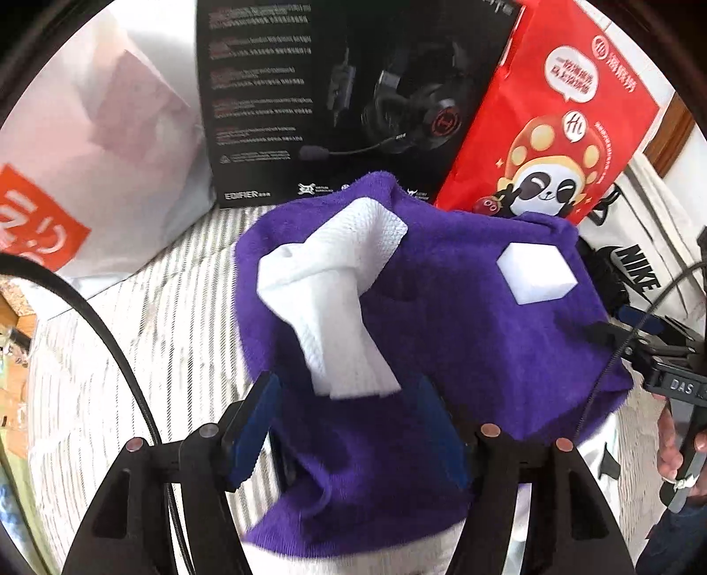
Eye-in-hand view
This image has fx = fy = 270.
1. Of the black box located at (317, 89) and the spot at (294, 151), which is a longer way from the camera?
Seen from the camera, of the black box located at (317, 89) and the spot at (294, 151) the further one is the spot at (294, 151).
2. What's the distance to the white paper towel located at (335, 300) from the camera position?
The distance between the lens and the white paper towel located at (335, 300) is 13.4cm.
3. In this image, which is closer: the purple towel located at (464, 336) or the spot at (299, 436)?
Of the purple towel located at (464, 336) and the spot at (299, 436), the camera is closer to the spot at (299, 436).
4. Estimate depth: the white sponge block located at (537, 274).
Measured from the camera, the white sponge block located at (537, 274) is 19.7cm away.
5. Is the spot at (291, 145) further back in the scene than the spot at (198, 393)? Yes or no?
yes
6. Who's farther from the camera here, the spot at (462, 435) or the spot at (451, 87)?
Comparing the spot at (462, 435) with the spot at (451, 87), the object at greater depth is the spot at (451, 87).
7. How far is the spot at (354, 141) from me, looking through this camera?
In camera coordinates, the spot at (354, 141) has a depth of 18.2cm.
